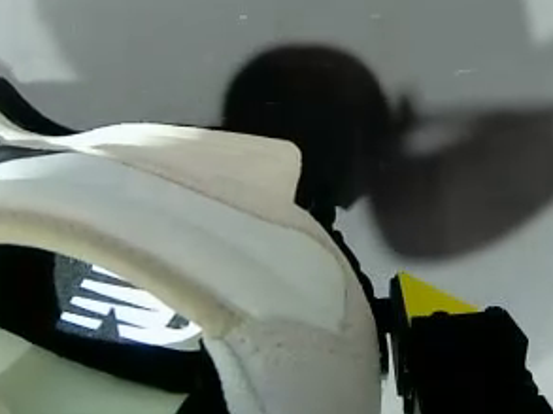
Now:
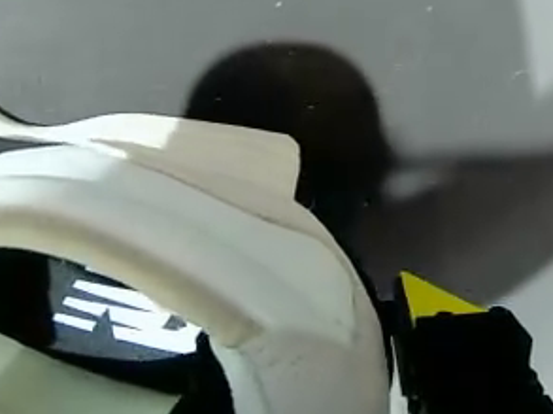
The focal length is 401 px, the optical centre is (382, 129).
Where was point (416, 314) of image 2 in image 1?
on the gripper
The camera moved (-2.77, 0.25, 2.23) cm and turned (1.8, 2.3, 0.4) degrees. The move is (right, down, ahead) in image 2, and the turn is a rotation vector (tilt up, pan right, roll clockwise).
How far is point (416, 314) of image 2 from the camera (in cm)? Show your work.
Same point in image 1: it moves with the camera, so can't triangulate
Depth by eye: about 8.4 cm
